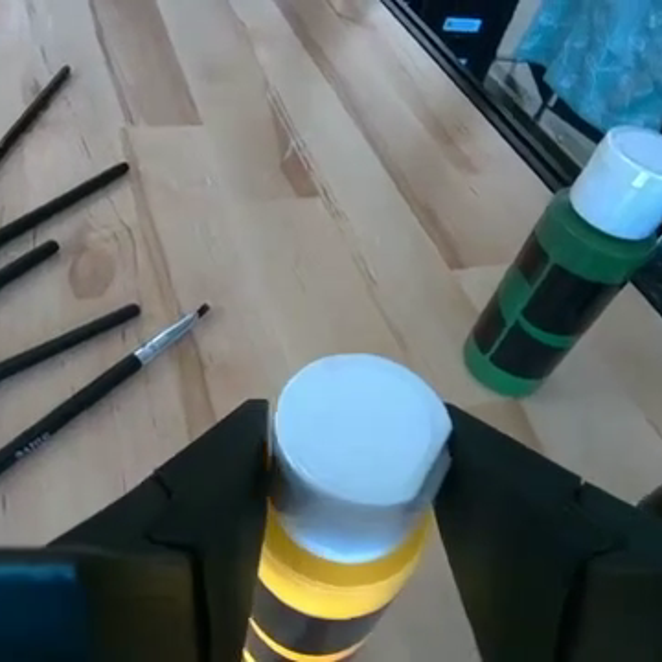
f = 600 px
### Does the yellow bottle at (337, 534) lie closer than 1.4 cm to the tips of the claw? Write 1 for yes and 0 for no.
0

